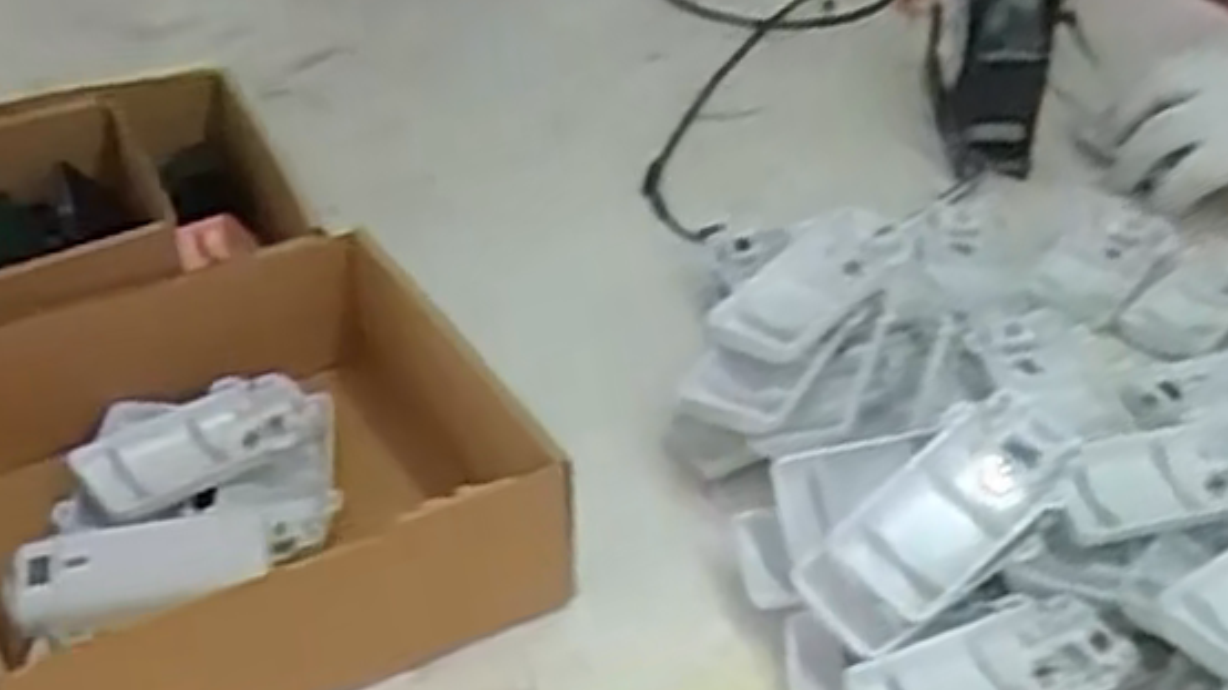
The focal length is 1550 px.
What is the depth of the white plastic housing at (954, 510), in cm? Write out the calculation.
Endpoints: (824, 629), (1051, 418)
Actual size ≈ 11.3 cm
Size in the image = √((1051 − 824)² + (629 − 418)²) = 310 px
Distance = focal length × actual size ÷ size in the image = 1550 × 11.3 ÷ 310 = 56.5 cm
